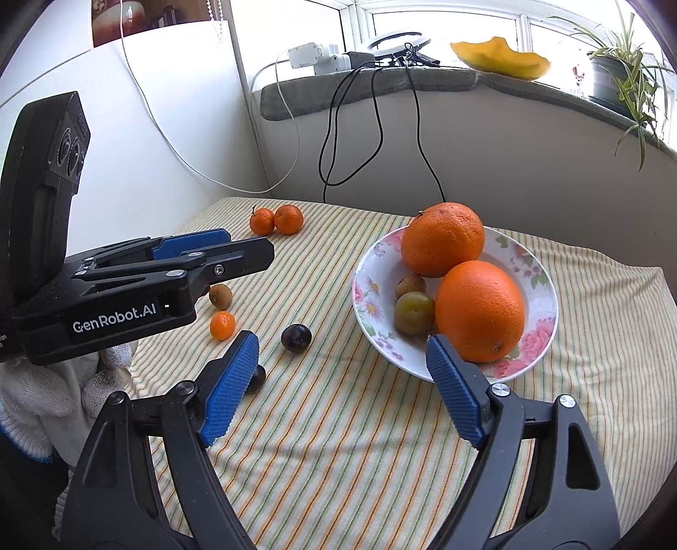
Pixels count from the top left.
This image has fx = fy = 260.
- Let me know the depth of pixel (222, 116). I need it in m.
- 0.431 m
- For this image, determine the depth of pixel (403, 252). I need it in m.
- 0.216 m
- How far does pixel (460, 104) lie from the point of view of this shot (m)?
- 0.313 m
